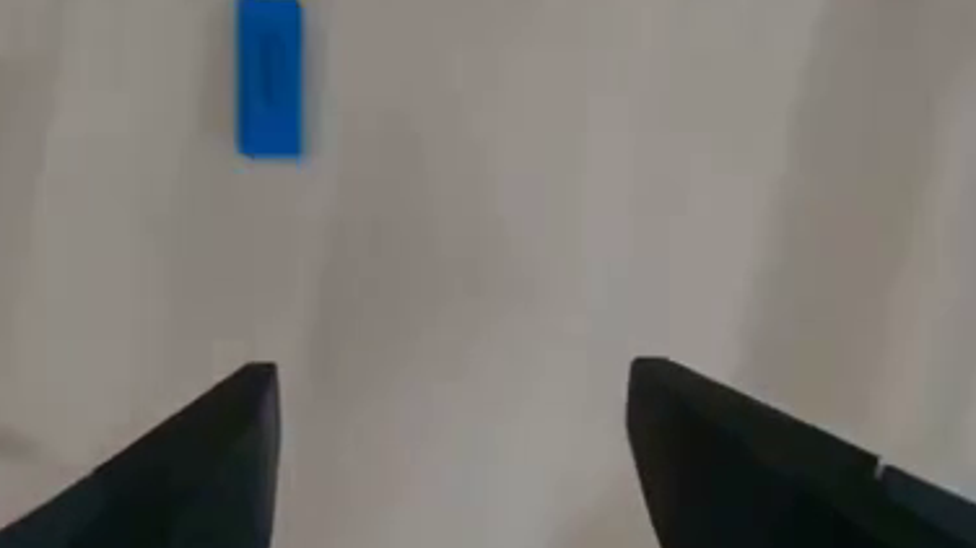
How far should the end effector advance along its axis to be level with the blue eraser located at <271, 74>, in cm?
That'd be 16.9 centimetres.
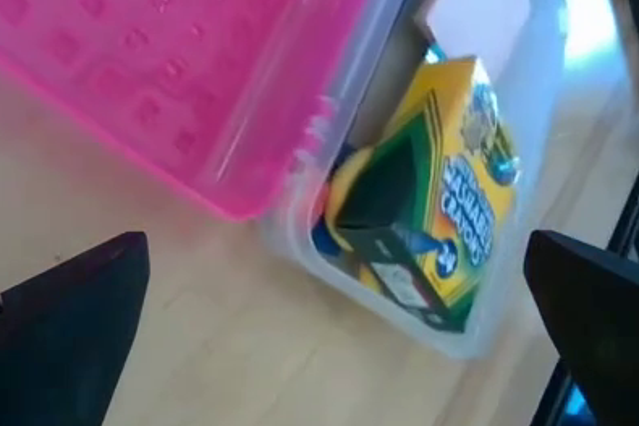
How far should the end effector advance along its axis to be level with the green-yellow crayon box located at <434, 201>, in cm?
That'd be 8.7 centimetres.
